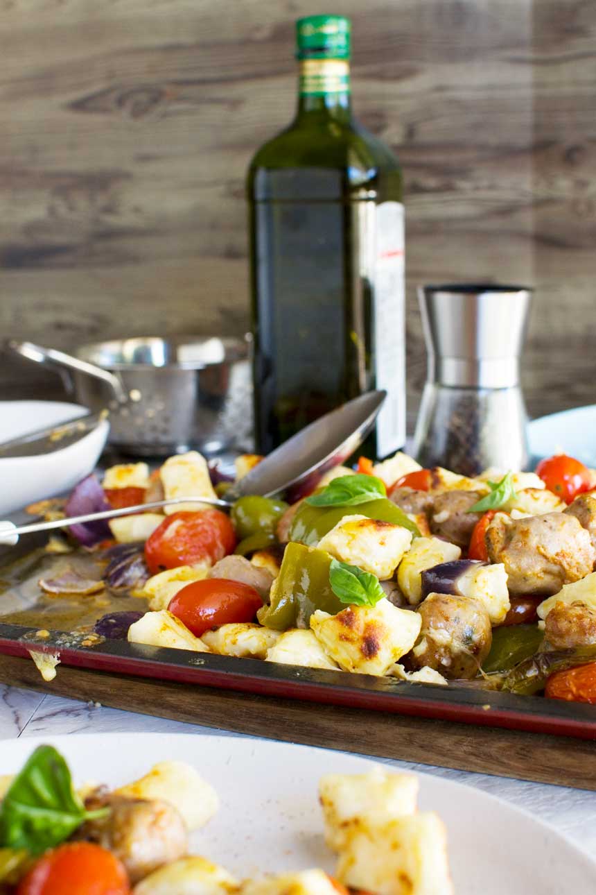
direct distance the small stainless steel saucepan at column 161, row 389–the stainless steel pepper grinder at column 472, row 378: 208 mm
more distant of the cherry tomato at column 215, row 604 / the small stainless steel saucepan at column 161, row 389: the small stainless steel saucepan
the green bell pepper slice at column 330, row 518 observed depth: 697 mm
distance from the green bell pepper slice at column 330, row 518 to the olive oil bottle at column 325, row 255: 255 mm
